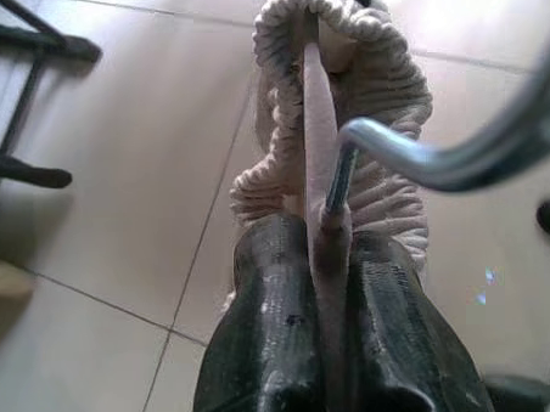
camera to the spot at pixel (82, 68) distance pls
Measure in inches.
Close to 38.7 inches.

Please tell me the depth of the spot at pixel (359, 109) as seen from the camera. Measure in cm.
Close to 13.3 centimeters.

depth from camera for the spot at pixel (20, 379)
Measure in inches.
36.1 inches or so.

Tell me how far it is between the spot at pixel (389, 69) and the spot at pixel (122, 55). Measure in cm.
That's roughly 92.8 centimeters.

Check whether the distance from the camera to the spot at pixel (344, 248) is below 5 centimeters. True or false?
false

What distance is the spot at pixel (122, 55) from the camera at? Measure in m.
It's roughly 0.956 meters from the lens.

